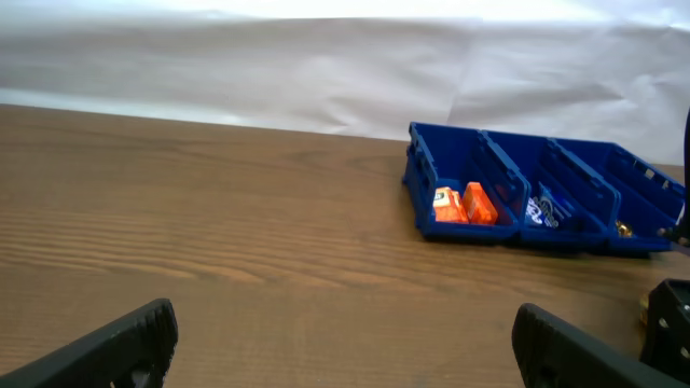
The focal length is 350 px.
Q1. what's the real distance pixel 314,116 to pixel 418,244
(Unit: inches) Leave out the unit.
A1. 12.3

Q2. How far do you reckon pixel 443,372 is from pixel 597,72 (inches)? Leave out the unit.
A2. 21.8

Q3. the depth at pixel 596,275 (inches)? Leave out the unit.
A3. 14.7

